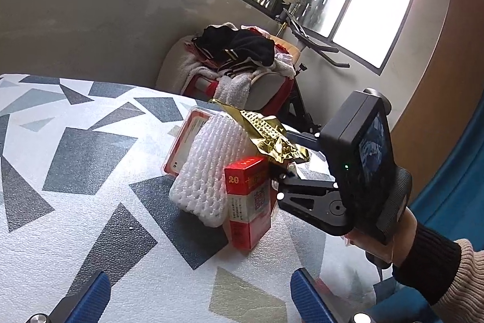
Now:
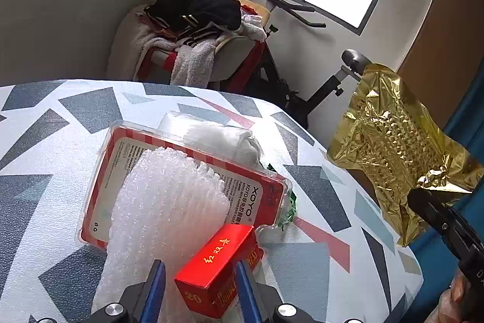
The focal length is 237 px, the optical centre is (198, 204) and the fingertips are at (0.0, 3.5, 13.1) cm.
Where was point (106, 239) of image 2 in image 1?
[181, 169]
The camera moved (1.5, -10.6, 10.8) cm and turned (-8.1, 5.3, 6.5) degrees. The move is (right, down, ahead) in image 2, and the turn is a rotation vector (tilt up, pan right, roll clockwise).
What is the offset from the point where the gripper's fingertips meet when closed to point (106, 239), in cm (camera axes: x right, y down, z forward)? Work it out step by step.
In image 1: (181, 169)
Lens distortion: small
With the camera's turn undone = (181, 169) rotated by (8.1, -5.3, -6.5) degrees = (152, 137)
Parallax in y = 137 - 239 = -102 px
Pixels from centre = 137 - 204 = -67 px
Depth = (focal length · move down - pixels from centre · move ahead) / parallax = (237 · (-10.6) - (-67) · 10.8) / (-102) = (-2512.2 - (-723.6)) / (-102) = -1788.6 / (-102) = 17.5 cm
Right of the camera ≈ -7.2 cm
Down from the camera ≈ 2.7 cm
Offset = (right, down, depth) - fingertips = (-7.2, 2.7, 17.5) - (0.0, 3.5, 13.1) = (-7.2, -0.8, 4.4) cm
If I closed now, would that point be between the fingertips? no
